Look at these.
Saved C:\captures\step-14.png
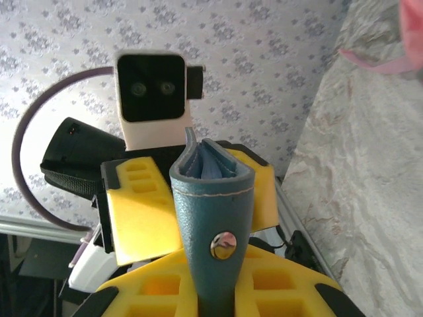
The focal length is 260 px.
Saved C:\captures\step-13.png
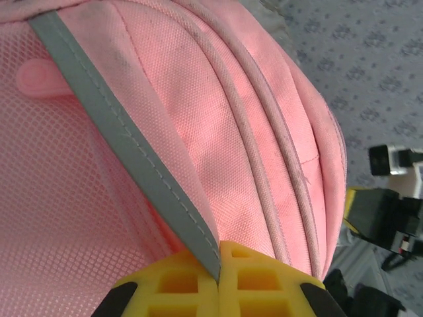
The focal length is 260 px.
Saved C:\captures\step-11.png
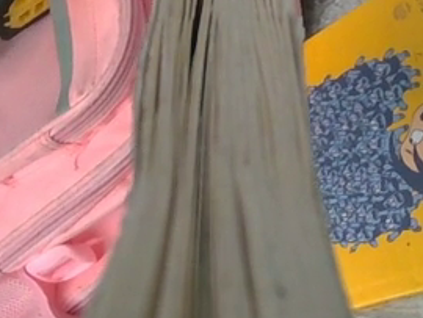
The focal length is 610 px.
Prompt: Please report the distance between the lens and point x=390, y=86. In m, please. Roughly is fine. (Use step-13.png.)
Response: 0.63

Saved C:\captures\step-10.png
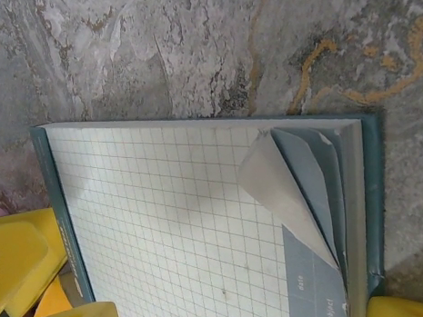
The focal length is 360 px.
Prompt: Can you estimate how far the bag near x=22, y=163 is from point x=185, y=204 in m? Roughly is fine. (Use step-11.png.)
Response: 0.30

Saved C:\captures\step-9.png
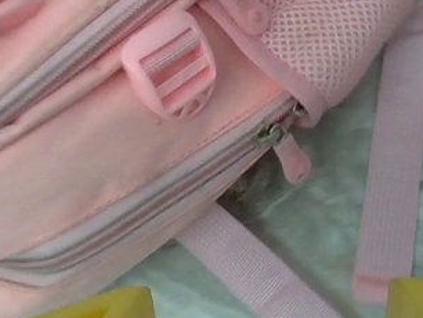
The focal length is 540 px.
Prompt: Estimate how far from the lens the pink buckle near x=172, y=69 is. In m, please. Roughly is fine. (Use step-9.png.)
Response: 0.20

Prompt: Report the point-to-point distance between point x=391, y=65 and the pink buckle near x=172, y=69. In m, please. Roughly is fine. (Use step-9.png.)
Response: 0.14

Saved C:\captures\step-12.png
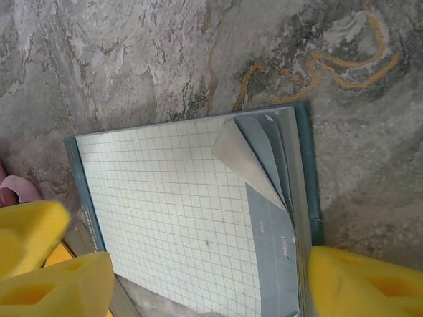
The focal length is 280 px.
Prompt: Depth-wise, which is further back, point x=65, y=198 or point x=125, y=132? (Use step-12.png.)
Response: point x=65, y=198

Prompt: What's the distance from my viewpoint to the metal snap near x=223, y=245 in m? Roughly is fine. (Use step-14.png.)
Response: 0.06

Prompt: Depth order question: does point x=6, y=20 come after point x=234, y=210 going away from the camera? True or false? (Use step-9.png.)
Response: False

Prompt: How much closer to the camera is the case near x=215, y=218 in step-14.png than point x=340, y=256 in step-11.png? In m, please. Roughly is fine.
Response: 0.24

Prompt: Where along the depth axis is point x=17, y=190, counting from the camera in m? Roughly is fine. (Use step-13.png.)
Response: 0.09

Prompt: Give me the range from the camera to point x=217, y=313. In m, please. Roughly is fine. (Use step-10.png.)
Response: 0.12

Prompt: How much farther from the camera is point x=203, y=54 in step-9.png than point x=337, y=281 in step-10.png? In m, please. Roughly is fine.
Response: 0.12

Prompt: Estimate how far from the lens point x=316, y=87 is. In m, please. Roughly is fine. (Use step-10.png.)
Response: 0.08

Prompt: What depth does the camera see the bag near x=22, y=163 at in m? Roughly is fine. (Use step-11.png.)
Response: 0.36

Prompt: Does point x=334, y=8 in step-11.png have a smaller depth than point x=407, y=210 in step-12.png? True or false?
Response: False

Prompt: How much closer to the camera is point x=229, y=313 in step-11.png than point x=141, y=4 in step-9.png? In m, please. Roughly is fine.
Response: 0.13

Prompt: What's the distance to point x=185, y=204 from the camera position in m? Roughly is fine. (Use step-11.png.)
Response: 0.08

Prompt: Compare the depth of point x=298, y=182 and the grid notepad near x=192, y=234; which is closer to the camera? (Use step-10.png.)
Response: point x=298, y=182

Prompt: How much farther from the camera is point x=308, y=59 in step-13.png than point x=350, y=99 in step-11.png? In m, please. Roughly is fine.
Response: 0.46

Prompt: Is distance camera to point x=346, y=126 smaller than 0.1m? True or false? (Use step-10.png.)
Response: True

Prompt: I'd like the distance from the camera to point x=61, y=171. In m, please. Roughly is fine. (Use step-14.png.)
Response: 0.22

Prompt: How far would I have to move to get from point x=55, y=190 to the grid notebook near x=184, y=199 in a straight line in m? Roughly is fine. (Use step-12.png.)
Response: 0.17

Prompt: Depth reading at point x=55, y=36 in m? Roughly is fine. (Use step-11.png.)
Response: 0.37

